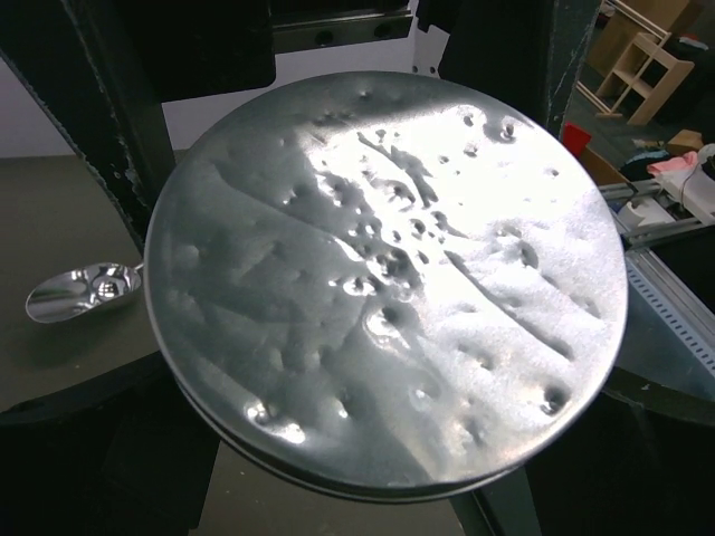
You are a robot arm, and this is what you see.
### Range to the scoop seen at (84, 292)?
The camera is 46.2 cm from the scoop seen at (84, 292).

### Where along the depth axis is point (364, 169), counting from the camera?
The camera is 8.0 cm from point (364, 169).

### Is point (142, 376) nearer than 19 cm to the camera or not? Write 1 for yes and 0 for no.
1

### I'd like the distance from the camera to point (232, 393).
About 6.1 cm from the camera.

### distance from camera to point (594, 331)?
It's 6.7 cm away.

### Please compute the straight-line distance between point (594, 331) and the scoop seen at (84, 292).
roughly 51.7 cm

